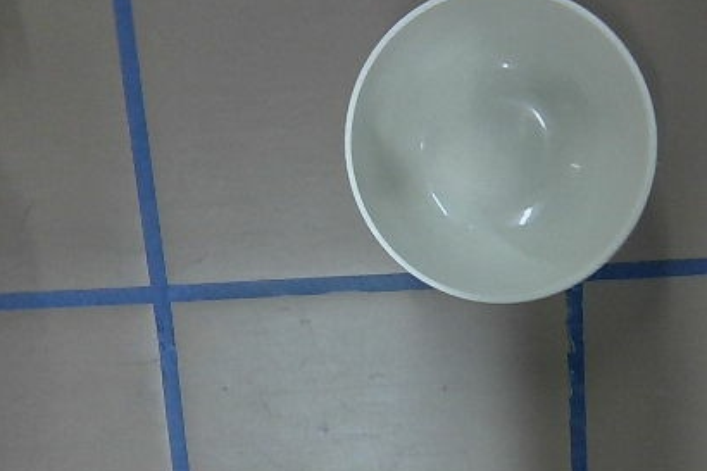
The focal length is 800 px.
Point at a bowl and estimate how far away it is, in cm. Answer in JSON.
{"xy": [500, 125], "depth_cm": 45.6}
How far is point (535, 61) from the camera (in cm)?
43.2
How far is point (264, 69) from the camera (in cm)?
44.4
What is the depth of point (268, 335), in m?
0.471
